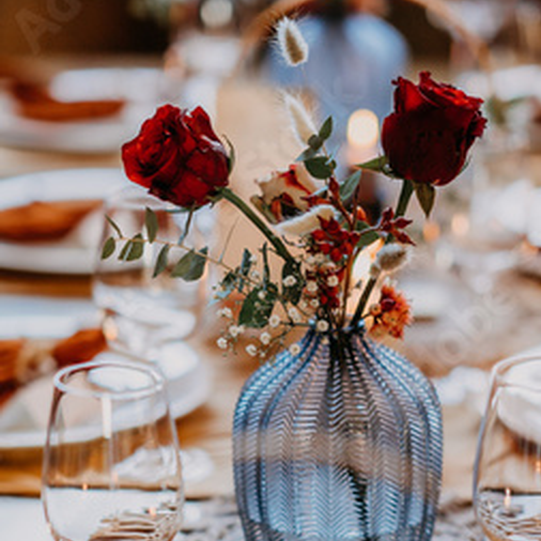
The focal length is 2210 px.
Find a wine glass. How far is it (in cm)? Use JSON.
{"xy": [116, 490], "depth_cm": 124.0}
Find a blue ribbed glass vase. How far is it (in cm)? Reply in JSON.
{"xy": [338, 465], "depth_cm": 134.4}
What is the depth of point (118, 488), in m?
1.240
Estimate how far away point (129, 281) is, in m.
1.643
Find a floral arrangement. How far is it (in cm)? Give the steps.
Position in the image: (304, 212)
Edge pixels: (103, 255), (467, 161)
Span in the image = √((467 − 103)² + (255 − 161)²) = 376 px
True span ≈ 22.1 cm
Distance from the camera = focal length × true span ÷ span in the image = 2210 × 22.1 ÷ 376 = 129.9 cm
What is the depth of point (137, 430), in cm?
123.8
